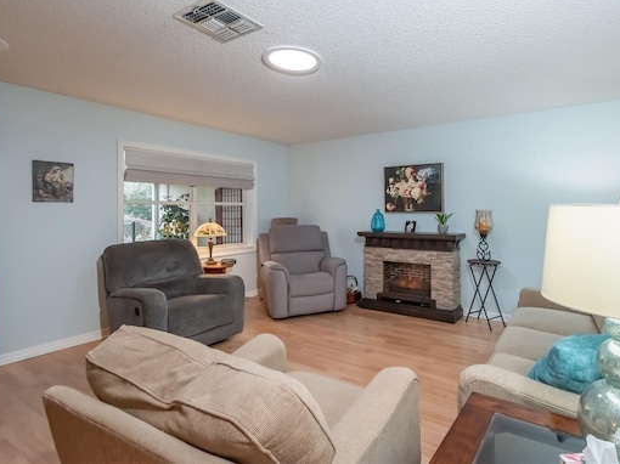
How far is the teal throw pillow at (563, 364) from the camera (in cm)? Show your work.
Edge pixels: (527, 375), (602, 375)
Real size: about 26.8 cm
Size in the image = 602 - 527 = 75 px
Focal length: about 350 px
Distance = focal length * real size / size in the image = 350 * 26.8 / 75 = 125.1 cm
